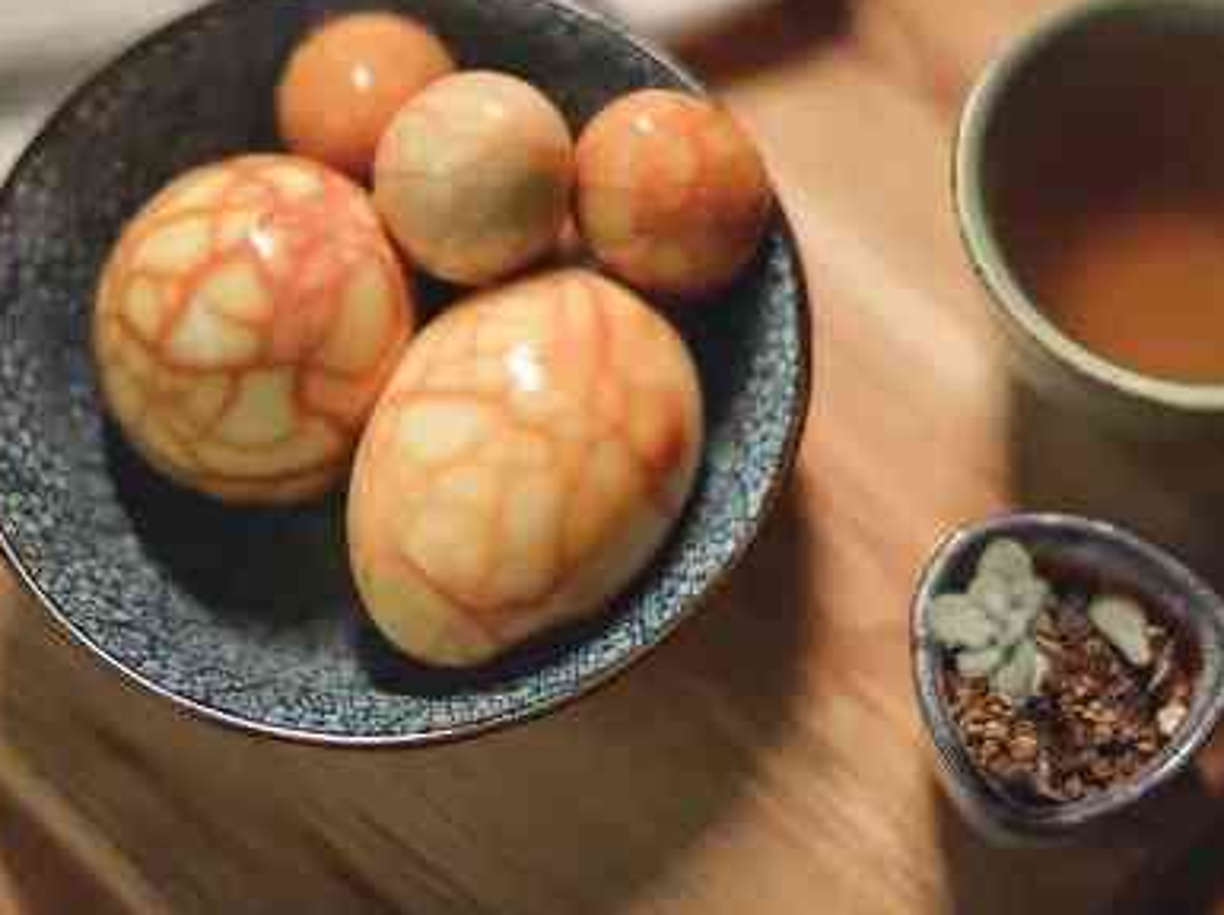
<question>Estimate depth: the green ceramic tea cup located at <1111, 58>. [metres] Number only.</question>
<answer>0.401</answer>
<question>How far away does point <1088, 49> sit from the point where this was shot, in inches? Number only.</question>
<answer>15.7</answer>
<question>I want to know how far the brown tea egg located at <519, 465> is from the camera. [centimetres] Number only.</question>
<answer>36.0</answer>
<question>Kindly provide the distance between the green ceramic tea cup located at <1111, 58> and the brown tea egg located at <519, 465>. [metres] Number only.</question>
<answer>0.108</answer>
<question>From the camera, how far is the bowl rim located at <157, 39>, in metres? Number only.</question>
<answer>0.399</answer>
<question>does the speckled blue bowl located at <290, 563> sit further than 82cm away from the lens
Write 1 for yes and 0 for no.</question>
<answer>0</answer>
